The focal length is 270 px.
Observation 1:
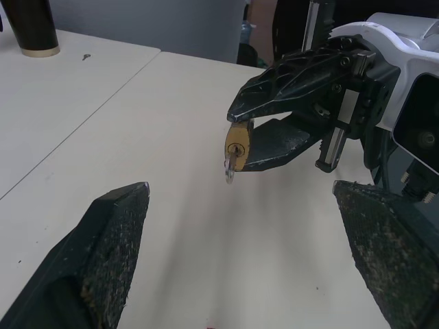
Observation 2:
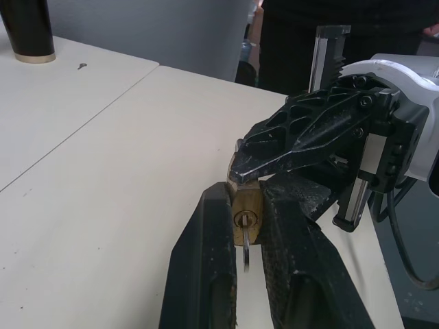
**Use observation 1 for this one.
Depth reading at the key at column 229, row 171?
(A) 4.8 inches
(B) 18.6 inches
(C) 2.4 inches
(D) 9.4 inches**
(A) 4.8 inches

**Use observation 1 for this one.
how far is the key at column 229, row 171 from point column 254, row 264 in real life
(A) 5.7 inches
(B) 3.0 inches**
(A) 5.7 inches

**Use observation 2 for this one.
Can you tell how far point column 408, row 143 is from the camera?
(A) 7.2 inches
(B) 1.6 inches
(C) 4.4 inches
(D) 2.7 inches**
(C) 4.4 inches

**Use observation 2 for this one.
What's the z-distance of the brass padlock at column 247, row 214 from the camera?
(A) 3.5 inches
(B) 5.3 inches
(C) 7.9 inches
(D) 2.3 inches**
(A) 3.5 inches

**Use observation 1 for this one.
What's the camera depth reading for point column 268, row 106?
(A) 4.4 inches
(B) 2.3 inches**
(A) 4.4 inches

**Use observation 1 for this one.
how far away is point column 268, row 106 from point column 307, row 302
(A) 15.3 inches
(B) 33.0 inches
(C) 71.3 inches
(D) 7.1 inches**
(D) 7.1 inches

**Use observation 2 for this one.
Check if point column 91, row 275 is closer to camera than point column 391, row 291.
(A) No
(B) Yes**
(B) Yes

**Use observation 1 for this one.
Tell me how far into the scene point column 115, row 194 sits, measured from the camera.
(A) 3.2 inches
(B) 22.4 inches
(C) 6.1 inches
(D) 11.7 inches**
(A) 3.2 inches

